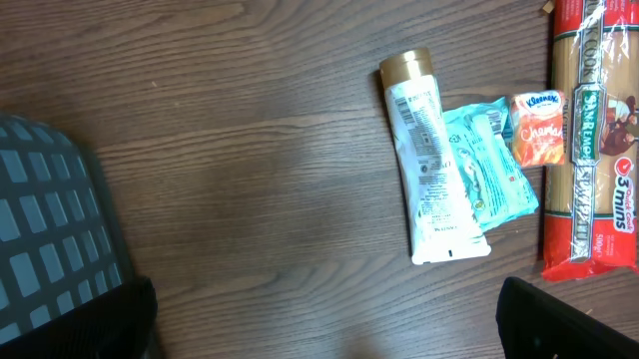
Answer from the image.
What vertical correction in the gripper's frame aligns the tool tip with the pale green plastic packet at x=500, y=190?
Move the gripper 3.0 inches down.
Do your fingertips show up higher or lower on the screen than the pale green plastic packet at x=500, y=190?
The fingertips are lower in the shot.
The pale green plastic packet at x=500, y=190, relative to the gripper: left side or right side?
Hmm, right.
